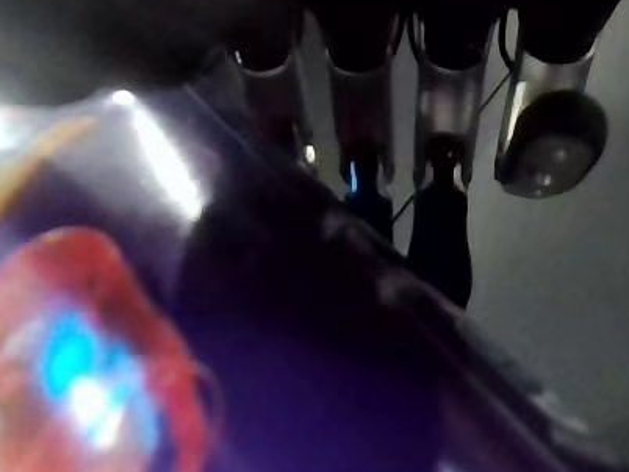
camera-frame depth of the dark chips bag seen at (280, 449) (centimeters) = 6
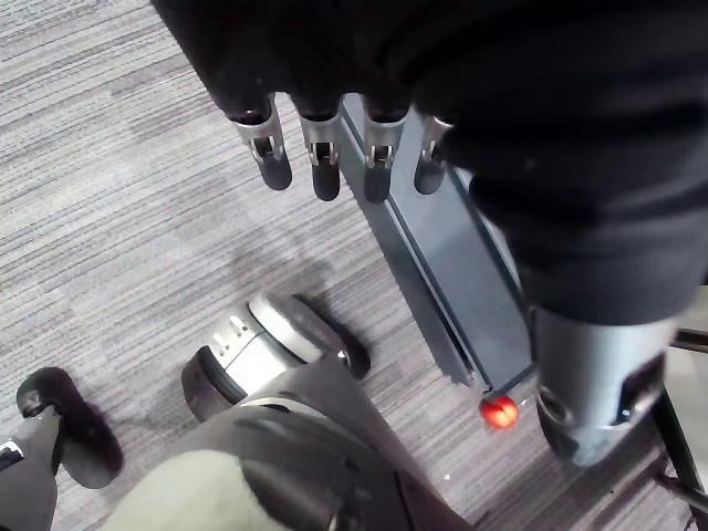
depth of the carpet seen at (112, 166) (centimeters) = 50
